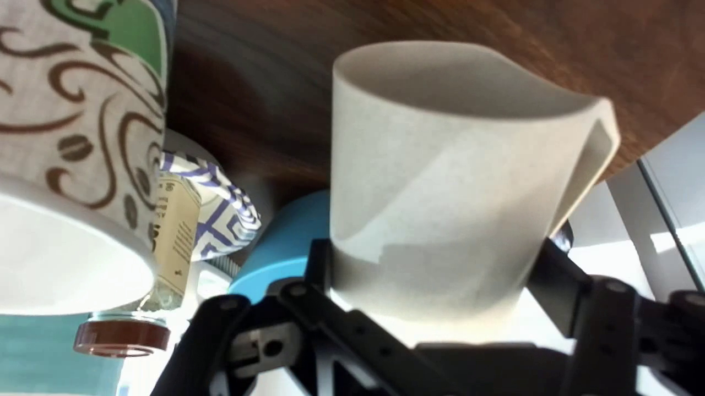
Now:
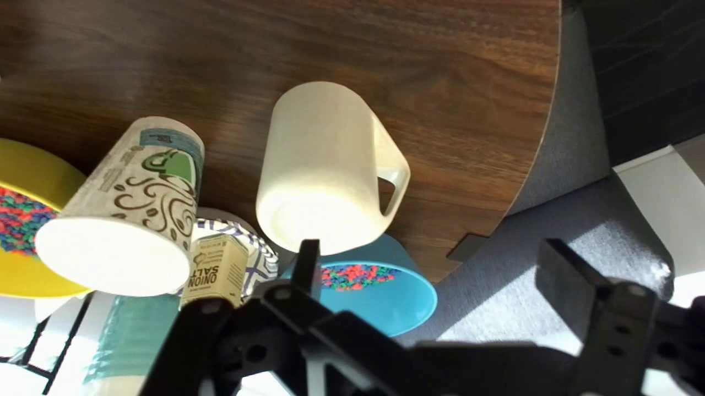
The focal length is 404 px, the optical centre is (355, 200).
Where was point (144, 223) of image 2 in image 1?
[53, 183]
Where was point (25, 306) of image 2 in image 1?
out of view
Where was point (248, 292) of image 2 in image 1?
[192, 260]
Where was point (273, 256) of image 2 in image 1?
[256, 221]
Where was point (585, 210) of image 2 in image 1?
hidden
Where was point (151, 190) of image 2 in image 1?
[70, 80]
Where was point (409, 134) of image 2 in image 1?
[541, 74]
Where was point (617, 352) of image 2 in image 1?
on the gripper
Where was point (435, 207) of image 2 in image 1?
hidden
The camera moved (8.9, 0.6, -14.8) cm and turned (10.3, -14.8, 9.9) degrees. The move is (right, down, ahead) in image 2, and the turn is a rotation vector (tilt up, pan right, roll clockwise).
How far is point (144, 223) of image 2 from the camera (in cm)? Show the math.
Same point in image 1: (53, 183)
Lens distortion: small
With the camera's turn undone = (53, 183) rotated by (-10.3, 14.8, -9.9) degrees = (195, 291)
Disparity in y = 291 - 223 = 68 px
Pixels from centre = 291 - 200 = 91 px
Depth = (focal length · move down - pixels from centre · move ahead) / disparity = (404 · 0.6 - 91 · (-14.8)) / 68 = (242.4 - (-1346.8)) / 68 = 1589.2 / 68 = 23.4 cm
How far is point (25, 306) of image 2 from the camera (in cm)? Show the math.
Same point in image 1: out of view, so can't triangulate
Depth by eye ≈ 47.9 cm
